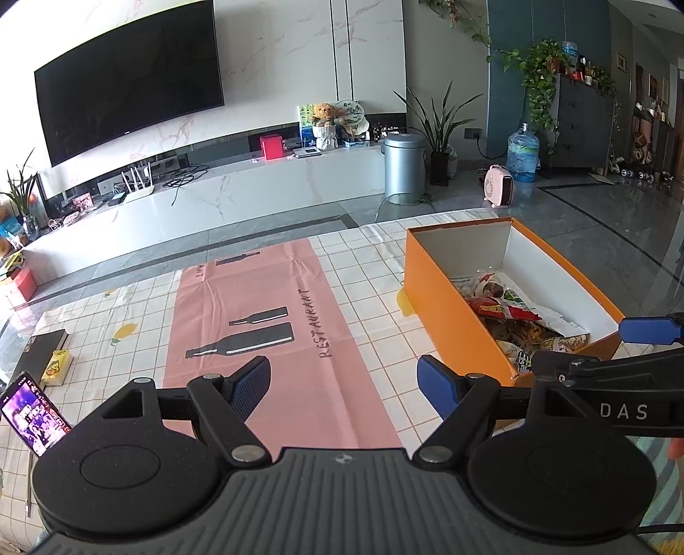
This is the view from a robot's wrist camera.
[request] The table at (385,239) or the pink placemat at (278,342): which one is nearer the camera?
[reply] pink placemat
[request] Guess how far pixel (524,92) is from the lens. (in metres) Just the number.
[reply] 2.029
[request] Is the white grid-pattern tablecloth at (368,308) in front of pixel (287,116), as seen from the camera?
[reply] yes
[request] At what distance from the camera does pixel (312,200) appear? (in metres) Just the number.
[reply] 1.867
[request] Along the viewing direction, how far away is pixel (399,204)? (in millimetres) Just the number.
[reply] 1842
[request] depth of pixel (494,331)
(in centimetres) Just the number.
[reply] 42.8
